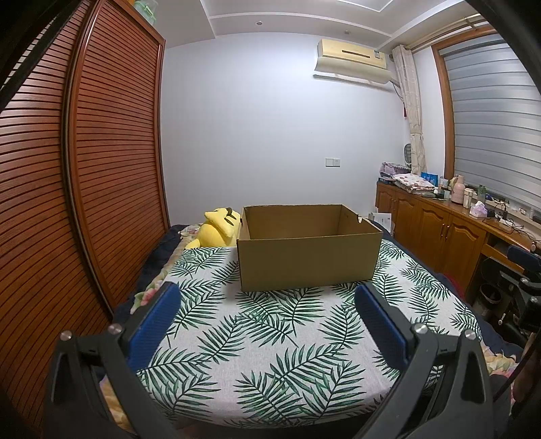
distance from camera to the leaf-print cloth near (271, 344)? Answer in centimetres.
Estimated at 29.0 centimetres.
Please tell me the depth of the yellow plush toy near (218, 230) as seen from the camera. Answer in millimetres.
Around 1090 millimetres.
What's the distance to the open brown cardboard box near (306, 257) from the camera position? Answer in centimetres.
Maybe 40.1 centimetres.
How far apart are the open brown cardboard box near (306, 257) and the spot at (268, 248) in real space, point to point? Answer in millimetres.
It comes to 78 millimetres.
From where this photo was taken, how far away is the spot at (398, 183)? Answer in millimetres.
1784 millimetres, roughly.
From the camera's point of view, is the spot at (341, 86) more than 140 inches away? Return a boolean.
false
